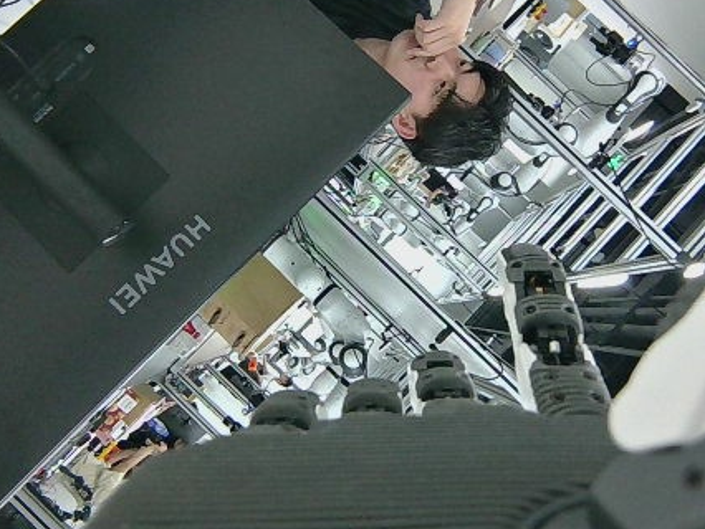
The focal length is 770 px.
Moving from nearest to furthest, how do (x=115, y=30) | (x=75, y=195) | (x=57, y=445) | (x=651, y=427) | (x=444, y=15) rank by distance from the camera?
1. (x=651, y=427)
2. (x=75, y=195)
3. (x=57, y=445)
4. (x=115, y=30)
5. (x=444, y=15)

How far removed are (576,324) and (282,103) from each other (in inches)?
20.85

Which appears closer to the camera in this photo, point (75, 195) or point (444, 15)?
point (75, 195)

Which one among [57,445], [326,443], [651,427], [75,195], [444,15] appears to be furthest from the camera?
[444,15]

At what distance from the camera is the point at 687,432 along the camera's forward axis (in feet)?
0.28

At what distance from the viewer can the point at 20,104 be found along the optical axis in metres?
0.70

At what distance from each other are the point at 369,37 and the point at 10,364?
0.98 m

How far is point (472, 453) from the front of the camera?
0.10 meters

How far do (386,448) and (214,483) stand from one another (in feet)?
0.08

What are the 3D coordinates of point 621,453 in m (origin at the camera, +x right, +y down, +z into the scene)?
(0.032, 0.022, 0.090)

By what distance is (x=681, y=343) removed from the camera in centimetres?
8.8

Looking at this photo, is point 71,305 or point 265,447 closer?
point 265,447

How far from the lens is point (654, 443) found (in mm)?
86

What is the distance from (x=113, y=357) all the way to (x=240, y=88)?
0.849ft

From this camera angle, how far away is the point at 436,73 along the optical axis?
1.35 meters

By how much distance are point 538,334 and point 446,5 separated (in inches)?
47.63

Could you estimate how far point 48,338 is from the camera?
0.67 meters

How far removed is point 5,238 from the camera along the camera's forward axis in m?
0.68

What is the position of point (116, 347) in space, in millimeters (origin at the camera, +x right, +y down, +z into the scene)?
(-198, 70, 663)

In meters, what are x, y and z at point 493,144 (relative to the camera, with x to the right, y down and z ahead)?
(0.269, -0.228, 1.438)

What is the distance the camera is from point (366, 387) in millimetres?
193

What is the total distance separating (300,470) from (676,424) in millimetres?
46

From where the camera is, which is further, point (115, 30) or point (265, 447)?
point (115, 30)
